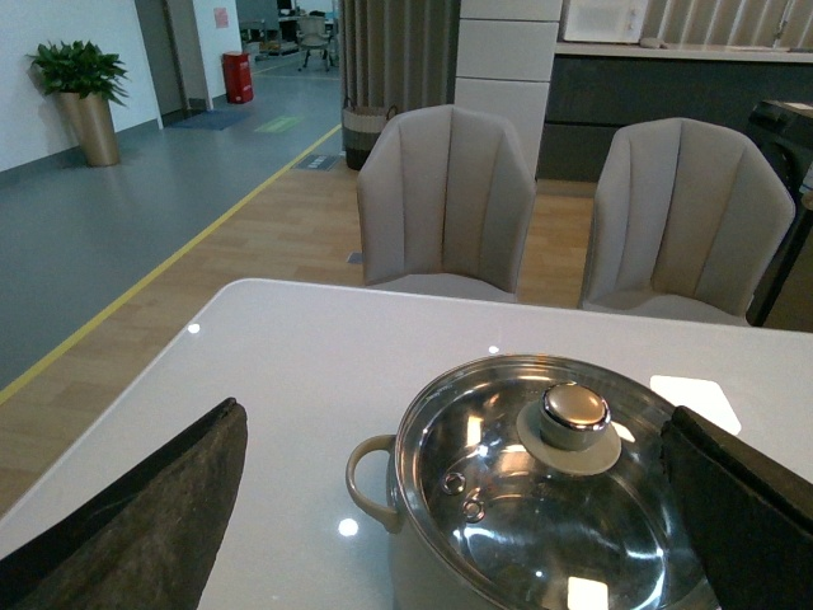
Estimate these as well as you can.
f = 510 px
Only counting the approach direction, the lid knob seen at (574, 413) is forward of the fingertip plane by 6.6in.
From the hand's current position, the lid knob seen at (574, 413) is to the right.
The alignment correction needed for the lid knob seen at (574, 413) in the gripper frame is 3.9in to the right and 5.8in down.
